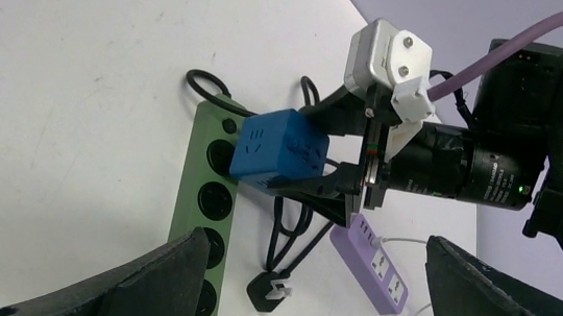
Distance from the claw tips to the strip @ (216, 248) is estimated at 0.241 meters.
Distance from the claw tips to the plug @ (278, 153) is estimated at 0.193 meters.
